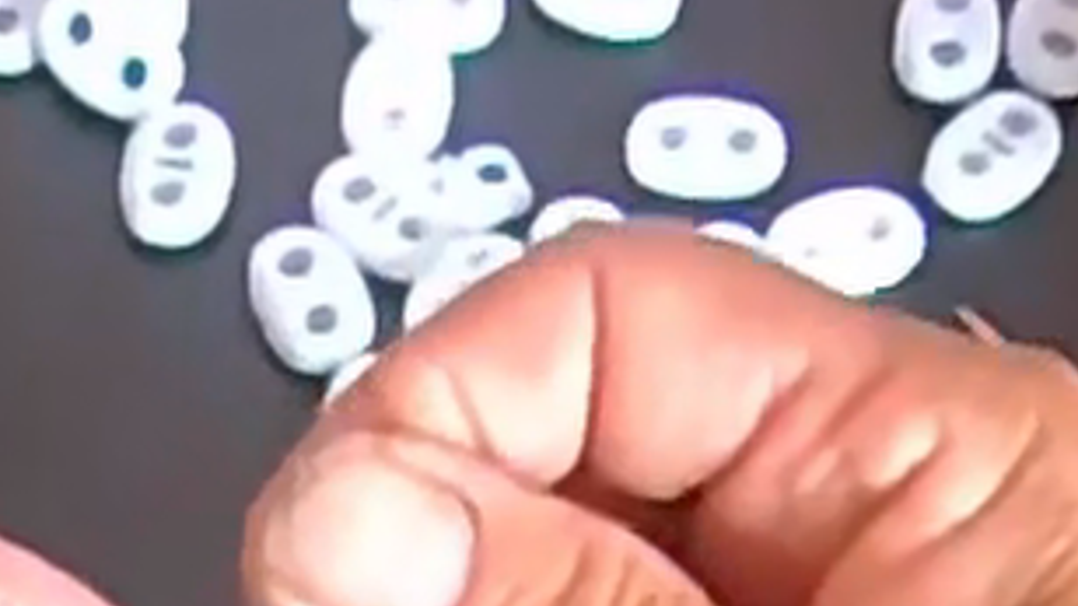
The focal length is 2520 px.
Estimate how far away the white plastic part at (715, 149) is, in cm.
36.2
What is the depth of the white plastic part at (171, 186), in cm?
35.7
